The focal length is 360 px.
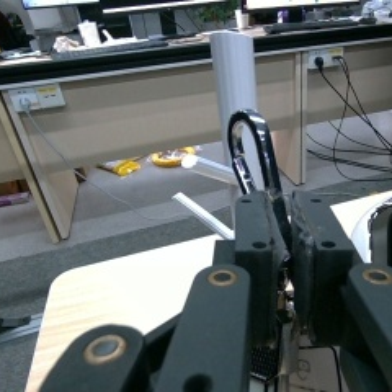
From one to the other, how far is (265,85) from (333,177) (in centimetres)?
61.9

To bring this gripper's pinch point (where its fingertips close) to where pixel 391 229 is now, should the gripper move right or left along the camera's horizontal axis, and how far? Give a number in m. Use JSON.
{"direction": "right", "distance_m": 0.109}

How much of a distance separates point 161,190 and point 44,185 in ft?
1.96

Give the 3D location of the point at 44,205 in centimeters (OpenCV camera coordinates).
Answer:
(-63.8, 3.8, 163.4)

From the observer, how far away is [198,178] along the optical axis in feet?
6.77

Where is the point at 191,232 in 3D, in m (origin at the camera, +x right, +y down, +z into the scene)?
(-0.013, 0.165, 1.618)

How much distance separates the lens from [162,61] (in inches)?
40.79

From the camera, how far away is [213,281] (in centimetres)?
6.9

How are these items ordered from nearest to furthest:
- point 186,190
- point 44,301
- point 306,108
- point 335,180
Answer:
point 44,301
point 306,108
point 335,180
point 186,190

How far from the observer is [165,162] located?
7.382 ft

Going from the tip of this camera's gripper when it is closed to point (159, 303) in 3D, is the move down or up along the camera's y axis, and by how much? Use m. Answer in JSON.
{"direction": "down", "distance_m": 0.105}

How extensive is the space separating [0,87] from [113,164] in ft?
4.25

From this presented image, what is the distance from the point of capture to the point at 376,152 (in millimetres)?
1887

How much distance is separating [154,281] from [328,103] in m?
1.42

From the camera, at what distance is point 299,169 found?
5.677 feet

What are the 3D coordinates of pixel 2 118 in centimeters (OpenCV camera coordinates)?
(-69.3, -28.3, 140.2)

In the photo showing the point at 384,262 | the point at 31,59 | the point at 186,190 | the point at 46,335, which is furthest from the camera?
the point at 186,190

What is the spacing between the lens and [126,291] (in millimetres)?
404

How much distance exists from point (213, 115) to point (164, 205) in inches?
22.46

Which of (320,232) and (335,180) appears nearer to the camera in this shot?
(320,232)

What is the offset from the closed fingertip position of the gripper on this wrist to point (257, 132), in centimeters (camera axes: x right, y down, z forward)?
(-0.6, -2.8, 0.7)

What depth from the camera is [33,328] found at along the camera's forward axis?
4.096 ft

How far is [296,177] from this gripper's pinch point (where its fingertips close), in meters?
1.72

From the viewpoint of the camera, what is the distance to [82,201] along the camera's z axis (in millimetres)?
2030

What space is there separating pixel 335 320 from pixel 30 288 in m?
1.56

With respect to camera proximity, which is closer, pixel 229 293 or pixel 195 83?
pixel 229 293
